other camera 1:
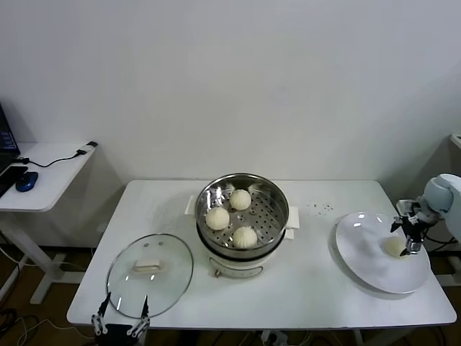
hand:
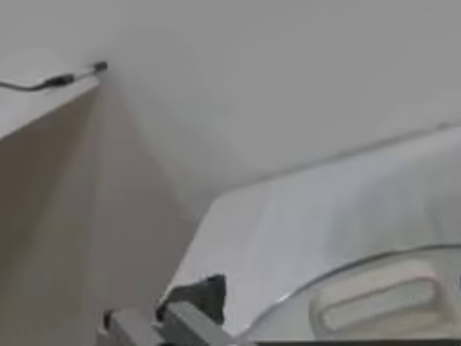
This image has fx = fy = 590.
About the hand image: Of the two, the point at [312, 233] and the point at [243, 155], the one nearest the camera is the point at [312, 233].
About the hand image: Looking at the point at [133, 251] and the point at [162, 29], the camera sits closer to the point at [162, 29].
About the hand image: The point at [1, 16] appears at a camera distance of 0.82 m.
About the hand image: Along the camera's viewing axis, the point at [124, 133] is 0.84 m out.
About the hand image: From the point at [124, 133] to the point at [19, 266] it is 0.28 m.
